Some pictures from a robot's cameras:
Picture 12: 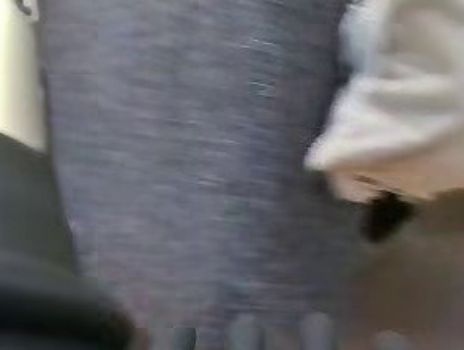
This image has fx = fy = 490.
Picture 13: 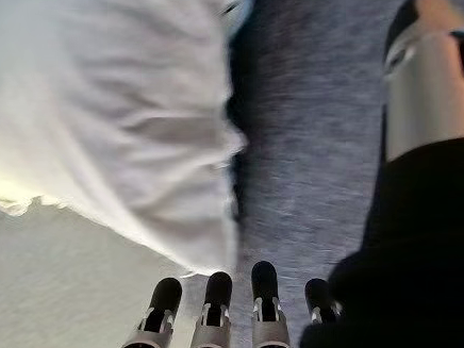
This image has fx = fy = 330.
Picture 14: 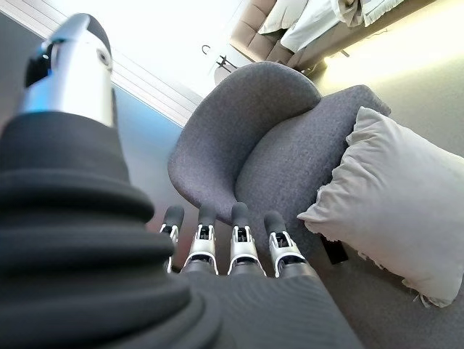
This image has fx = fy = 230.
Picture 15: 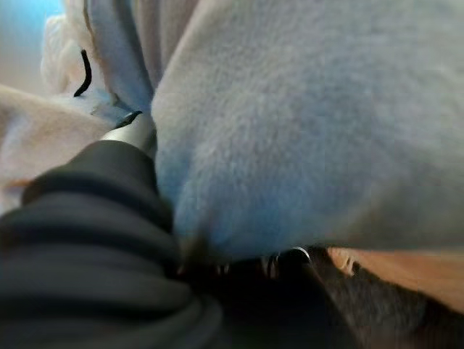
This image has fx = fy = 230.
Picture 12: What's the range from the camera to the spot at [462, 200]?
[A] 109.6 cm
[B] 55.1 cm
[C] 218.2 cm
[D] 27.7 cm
[B]
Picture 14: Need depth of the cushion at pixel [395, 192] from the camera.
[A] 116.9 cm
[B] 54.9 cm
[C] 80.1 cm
[B]
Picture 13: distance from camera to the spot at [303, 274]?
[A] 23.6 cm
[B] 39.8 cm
[A]
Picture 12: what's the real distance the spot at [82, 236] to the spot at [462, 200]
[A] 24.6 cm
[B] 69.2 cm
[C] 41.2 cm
[C]
